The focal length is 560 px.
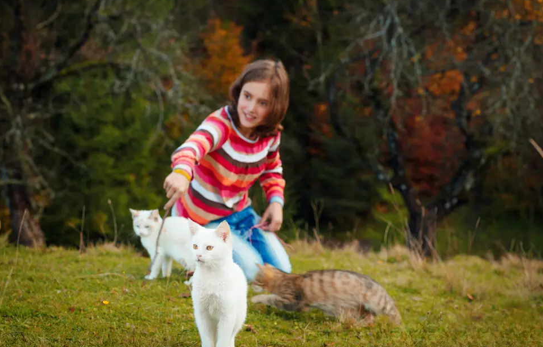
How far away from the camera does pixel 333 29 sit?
53.0 feet

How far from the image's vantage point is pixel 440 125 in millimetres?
15511

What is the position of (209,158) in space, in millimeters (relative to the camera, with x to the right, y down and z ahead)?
(-473, -112, 4306)

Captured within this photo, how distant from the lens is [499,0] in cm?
1106

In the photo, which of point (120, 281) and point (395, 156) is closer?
point (120, 281)

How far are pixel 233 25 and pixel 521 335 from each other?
1355 cm

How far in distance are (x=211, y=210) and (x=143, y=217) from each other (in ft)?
1.84

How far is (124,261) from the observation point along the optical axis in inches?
225

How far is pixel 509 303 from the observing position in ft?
16.8

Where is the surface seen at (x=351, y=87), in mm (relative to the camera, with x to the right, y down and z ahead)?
(2226, -2399, 15759)

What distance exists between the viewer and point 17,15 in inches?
398

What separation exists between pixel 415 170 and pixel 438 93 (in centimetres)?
340

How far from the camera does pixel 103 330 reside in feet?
11.1

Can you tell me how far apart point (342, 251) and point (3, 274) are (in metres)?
4.48

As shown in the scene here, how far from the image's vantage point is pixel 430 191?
54.0 feet

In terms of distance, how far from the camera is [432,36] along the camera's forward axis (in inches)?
464

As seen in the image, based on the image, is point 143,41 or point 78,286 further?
point 143,41

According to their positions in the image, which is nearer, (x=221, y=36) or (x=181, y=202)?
(x=181, y=202)

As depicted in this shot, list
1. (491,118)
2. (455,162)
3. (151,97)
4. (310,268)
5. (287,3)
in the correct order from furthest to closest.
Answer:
(287,3) → (455,162) → (151,97) → (491,118) → (310,268)

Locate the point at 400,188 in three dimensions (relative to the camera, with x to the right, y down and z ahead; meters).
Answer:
(2.70, 0.32, 11.75)

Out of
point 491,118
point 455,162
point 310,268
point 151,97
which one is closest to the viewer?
point 310,268

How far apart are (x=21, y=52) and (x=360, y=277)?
8614 mm

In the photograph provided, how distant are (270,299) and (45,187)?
9842 mm
